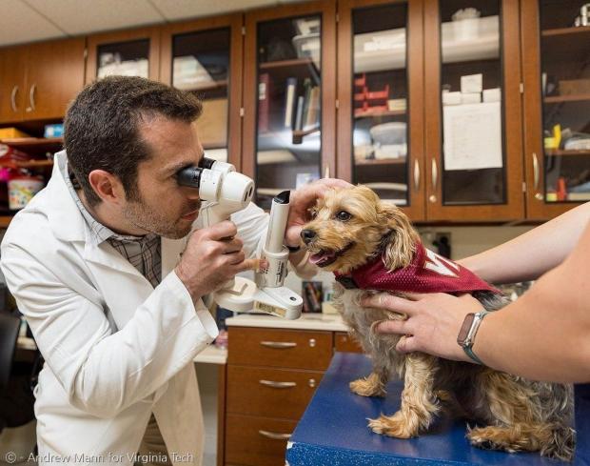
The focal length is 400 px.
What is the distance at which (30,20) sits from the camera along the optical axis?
7.79 ft

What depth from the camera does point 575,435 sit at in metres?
0.65

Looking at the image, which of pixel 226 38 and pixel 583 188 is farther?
pixel 226 38

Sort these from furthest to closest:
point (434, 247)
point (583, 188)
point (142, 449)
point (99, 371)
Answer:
point (434, 247)
point (583, 188)
point (142, 449)
point (99, 371)

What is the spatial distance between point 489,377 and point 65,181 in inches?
41.3

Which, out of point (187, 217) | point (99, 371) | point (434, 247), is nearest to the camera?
point (99, 371)

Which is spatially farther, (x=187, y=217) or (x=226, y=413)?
(x=226, y=413)

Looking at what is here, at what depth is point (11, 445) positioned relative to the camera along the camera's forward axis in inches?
97.3

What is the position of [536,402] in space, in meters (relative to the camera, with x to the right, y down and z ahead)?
(0.43, 0.30, 0.71)

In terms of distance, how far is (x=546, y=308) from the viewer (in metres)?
0.47

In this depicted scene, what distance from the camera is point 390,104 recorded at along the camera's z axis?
2.17 meters

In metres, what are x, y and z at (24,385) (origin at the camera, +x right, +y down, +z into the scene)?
(-1.49, 0.84, 2.21)

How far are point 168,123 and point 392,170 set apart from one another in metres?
1.49

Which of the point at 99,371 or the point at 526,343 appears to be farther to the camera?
the point at 99,371

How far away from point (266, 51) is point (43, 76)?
58.1 inches

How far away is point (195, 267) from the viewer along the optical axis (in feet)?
2.84

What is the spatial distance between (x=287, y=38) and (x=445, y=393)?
6.96 ft

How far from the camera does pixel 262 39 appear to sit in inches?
91.9

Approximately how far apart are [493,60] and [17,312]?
2.94 meters

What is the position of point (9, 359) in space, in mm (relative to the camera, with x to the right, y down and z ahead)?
(-1331, 591, 1871)

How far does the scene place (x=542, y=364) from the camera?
49 cm

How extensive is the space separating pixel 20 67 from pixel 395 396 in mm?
3016

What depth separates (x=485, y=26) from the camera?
2.06 meters
